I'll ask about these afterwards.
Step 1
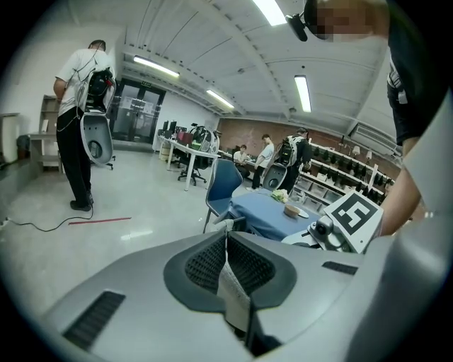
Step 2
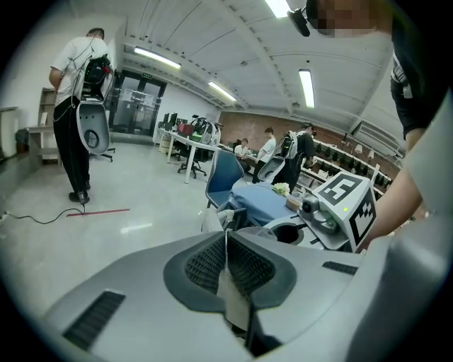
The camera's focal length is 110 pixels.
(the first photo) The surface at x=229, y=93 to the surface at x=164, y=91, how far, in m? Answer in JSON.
{"estimate_m": 2.71}
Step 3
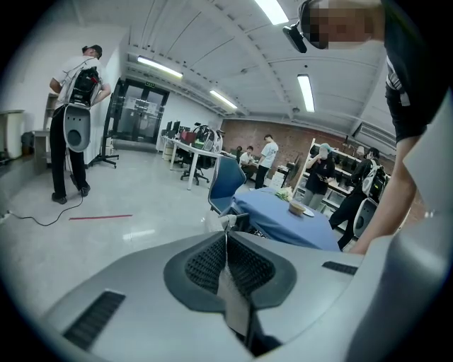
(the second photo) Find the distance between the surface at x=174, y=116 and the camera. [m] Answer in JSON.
{"estimate_m": 2.50}
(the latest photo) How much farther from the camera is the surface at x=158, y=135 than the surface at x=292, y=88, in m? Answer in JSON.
{"estimate_m": 1.98}
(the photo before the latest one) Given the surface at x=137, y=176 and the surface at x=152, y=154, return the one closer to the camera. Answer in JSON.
{"estimate": "surface at x=137, y=176"}
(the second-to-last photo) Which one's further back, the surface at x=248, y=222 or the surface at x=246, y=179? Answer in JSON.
{"estimate": "surface at x=246, y=179"}
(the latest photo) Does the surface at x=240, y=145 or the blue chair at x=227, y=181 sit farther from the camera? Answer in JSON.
{"estimate": "surface at x=240, y=145"}
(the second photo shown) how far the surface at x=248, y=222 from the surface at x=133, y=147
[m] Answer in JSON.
{"estimate_m": 4.06}
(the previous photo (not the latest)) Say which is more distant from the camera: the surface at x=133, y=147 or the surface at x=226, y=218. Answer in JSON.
{"estimate": "surface at x=133, y=147"}
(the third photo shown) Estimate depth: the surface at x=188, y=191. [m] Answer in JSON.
{"estimate_m": 1.89}
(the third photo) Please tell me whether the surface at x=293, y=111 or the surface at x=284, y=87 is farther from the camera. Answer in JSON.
{"estimate": "surface at x=293, y=111"}
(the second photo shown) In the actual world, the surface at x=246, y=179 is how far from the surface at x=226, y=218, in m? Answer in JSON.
{"estimate_m": 3.13}
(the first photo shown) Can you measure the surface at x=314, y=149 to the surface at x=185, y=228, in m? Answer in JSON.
{"estimate_m": 3.45}
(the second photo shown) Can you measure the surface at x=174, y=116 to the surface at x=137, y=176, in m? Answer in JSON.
{"estimate_m": 1.93}
